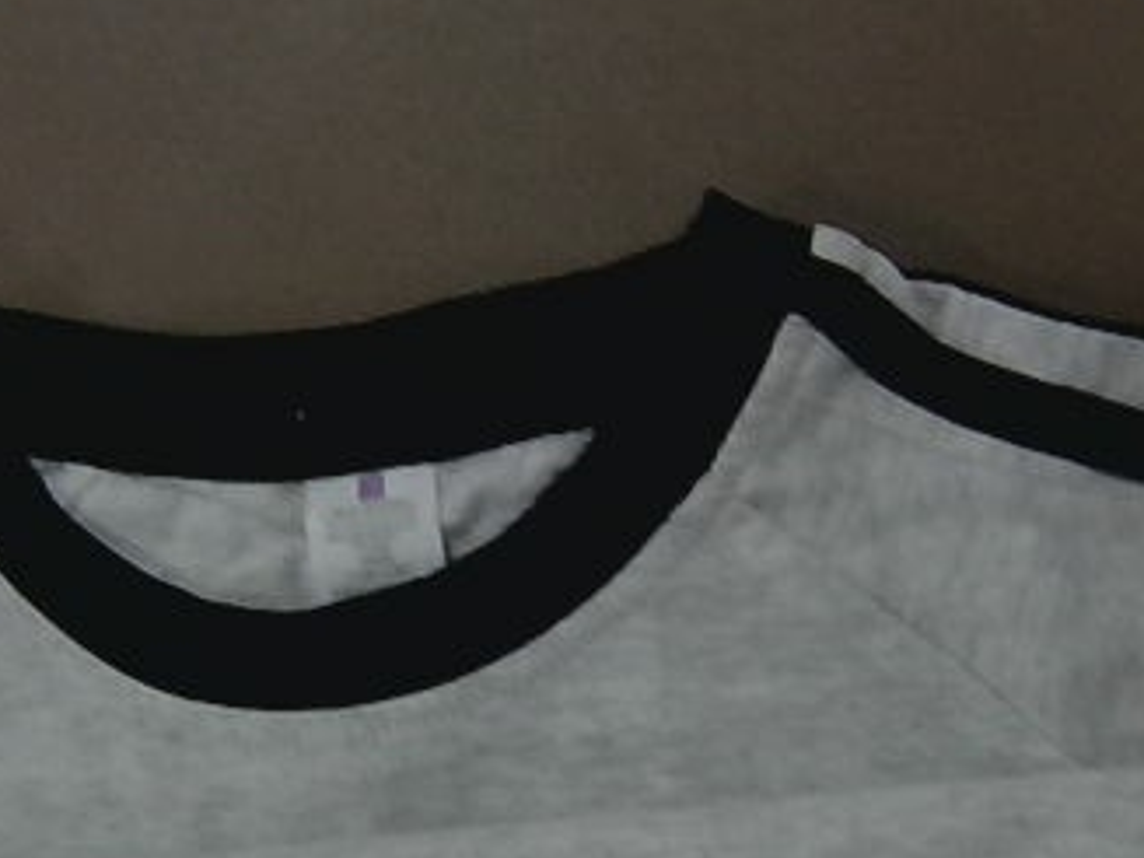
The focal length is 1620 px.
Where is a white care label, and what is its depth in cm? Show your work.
Location: (369, 520)
Edges: (310, 541), (434, 522)
Apparent size = sqrt((434 - 310)**2 + (541 - 522)**2) = 125 px
Real size ~ 2.5 cm
Depth = focal length * real size / apparent size = 1620 * 2.5 / 125 = 32.4 cm
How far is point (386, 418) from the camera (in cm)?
30.9
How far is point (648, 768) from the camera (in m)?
0.29
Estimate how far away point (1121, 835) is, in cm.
27.5
